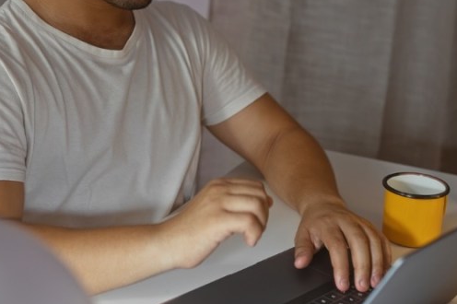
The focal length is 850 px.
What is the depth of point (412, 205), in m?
1.22
